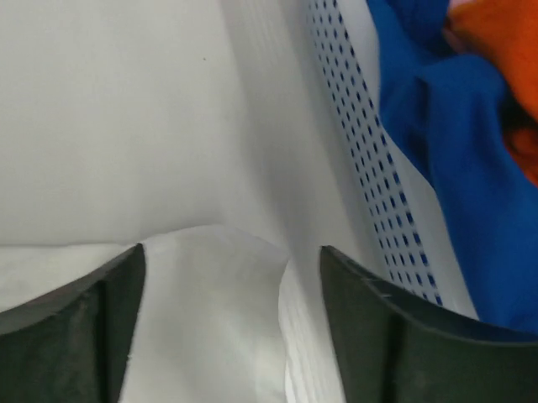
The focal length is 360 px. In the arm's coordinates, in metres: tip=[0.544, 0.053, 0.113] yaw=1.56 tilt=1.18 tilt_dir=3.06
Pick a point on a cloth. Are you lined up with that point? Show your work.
Cloth: at (534, 35)
Where the gripper would land if lowered vertically: (211, 276)
Offset right in the picture ≈ 0.086 m
Offset up in the picture ≈ 0.061 m
Picture right, in the arm's axes = (cos(yaw), sin(yaw)) = (cos(1.56), sin(1.56)) = (0.011, 1.000)
Picture up, in the arm's axes = (-sin(yaw), cos(yaw)) = (-1.000, 0.011)
Move = offset right · picture right + offset up · picture up = 0.086 · (0.011, 1.000) + 0.061 · (-1.000, 0.011) = (-0.060, 0.087) m
Target = tip + move = (0.544, 0.053) + (-0.060, 0.087) = (0.484, 0.140) m
Length of the move = √((-0.060)² + 0.087²) = 0.106 m
Lined up (within 0.02 m)? 0.106 ≥ 0.02, so no
